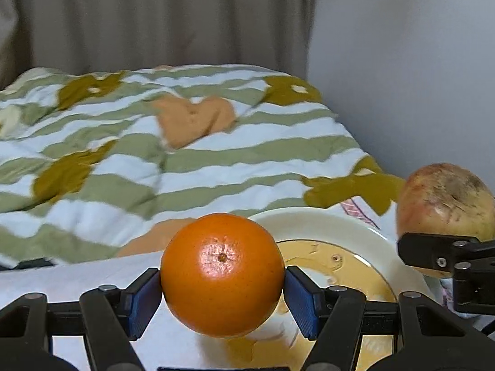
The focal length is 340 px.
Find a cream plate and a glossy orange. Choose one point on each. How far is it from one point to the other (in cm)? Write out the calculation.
Cream plate: pixel (333, 226), depth ≈ 31.4 cm
Glossy orange: pixel (222, 274), depth ≈ 12.6 cm
Gap across the image ≈ 10.5 cm
Depth gap = 31.4 - 12.6 = 18.8 cm
Total distance = √(gap across the image² + depth gap²) = √(10.5² + 18.8²) = 21.5 cm
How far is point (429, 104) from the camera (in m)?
0.696
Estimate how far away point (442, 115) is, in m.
0.663
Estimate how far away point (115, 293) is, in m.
0.107
